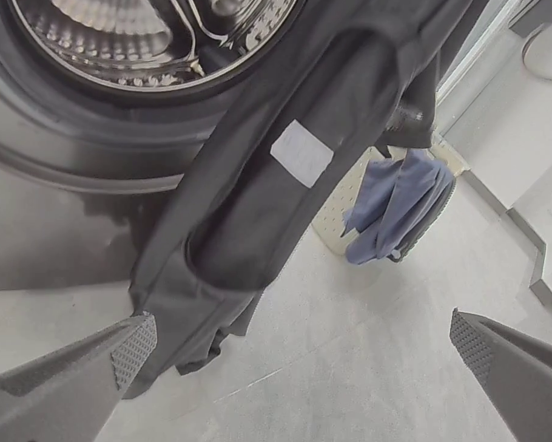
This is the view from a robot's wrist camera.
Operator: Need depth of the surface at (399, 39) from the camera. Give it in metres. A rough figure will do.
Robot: 0.13 metres
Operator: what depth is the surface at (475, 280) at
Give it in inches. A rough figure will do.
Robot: 47 inches
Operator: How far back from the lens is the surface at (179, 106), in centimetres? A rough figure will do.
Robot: 34 centimetres
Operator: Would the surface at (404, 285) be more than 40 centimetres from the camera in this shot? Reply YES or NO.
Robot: YES
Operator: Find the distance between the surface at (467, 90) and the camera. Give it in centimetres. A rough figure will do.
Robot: 173 centimetres
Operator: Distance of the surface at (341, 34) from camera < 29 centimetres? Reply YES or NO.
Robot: YES
